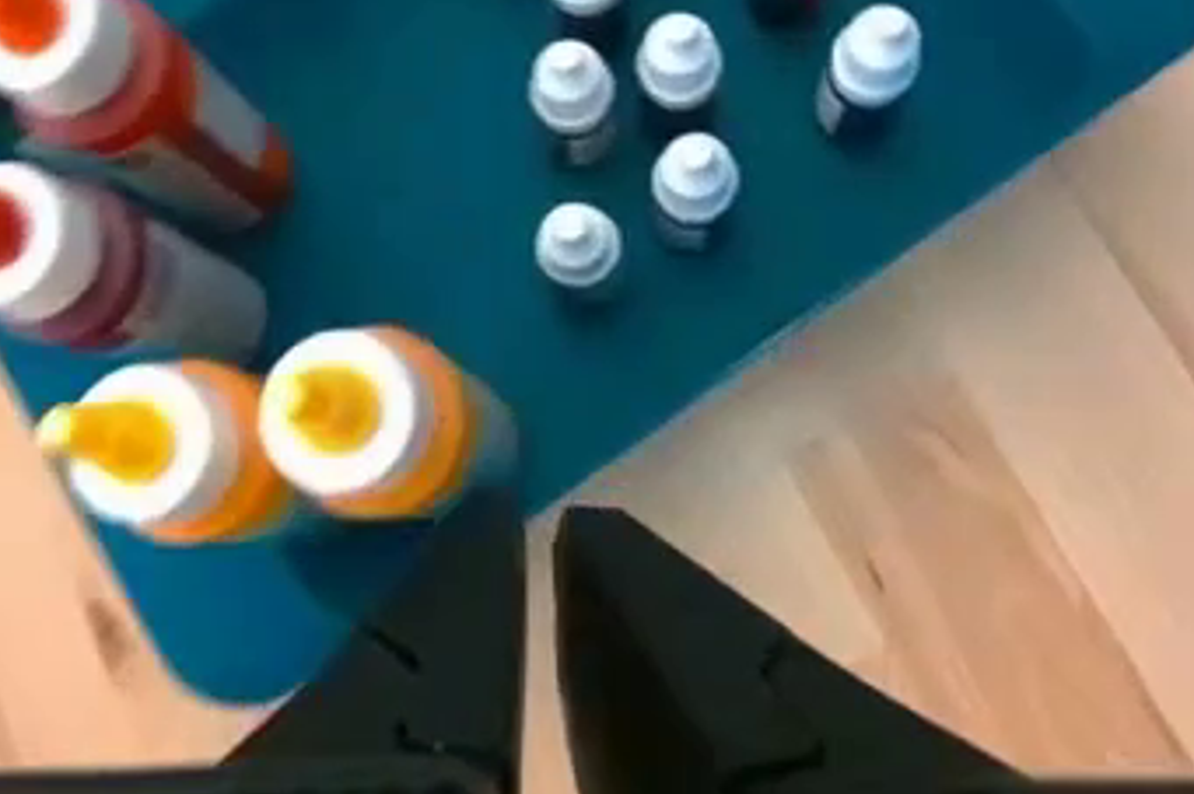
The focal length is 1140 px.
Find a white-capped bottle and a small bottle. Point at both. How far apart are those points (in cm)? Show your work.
White-capped bottle: at (866, 85), depth ≈ 24.2 cm
Small bottle: at (40, 257), depth ≈ 20.5 cm
Gap in the image plane ≈ 16.8 cm
Depth gap = 24.2 - 20.5 = 3.7 cm
Total distance = √(gap in the image plane² + depth gap²) = √(16.8² + 3.7²) = 17.2 cm
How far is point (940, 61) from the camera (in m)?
0.27
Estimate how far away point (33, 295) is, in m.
0.21
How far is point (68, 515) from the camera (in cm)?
29.9
